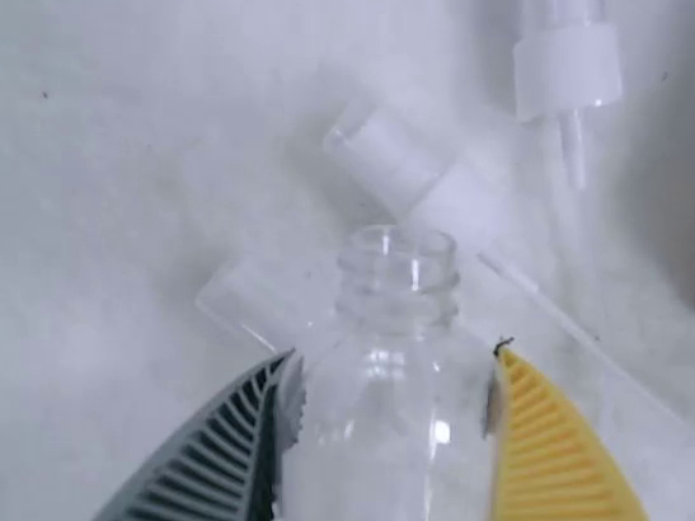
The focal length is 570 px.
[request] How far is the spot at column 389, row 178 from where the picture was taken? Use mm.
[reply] That's 139 millimetres.
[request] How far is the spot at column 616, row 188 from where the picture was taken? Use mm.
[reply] That's 139 millimetres.
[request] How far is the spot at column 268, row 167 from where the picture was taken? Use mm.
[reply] That's 141 millimetres.
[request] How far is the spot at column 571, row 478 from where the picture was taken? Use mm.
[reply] That's 108 millimetres.
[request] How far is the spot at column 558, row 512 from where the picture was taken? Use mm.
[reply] That's 100 millimetres.
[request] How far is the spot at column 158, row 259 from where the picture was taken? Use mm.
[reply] That's 144 millimetres.
